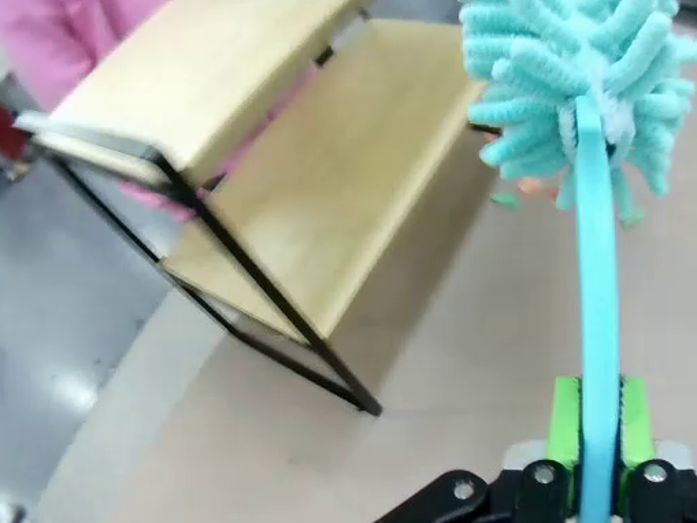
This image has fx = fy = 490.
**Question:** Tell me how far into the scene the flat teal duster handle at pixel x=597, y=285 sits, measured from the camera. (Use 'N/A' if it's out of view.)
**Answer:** ~122 millimeters

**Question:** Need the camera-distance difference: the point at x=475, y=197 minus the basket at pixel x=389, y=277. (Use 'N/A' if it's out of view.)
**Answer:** N/A

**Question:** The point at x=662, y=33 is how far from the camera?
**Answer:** ~123 millimeters

